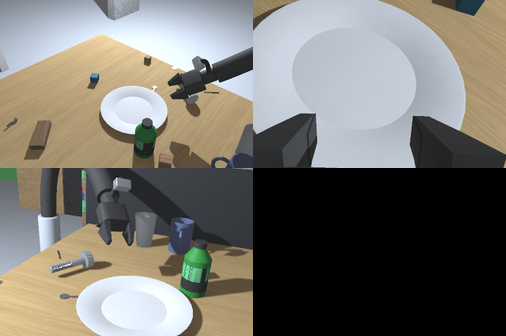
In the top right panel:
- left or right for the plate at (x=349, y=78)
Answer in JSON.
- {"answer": "left"}
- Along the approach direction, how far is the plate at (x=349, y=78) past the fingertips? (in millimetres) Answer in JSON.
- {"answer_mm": 147}
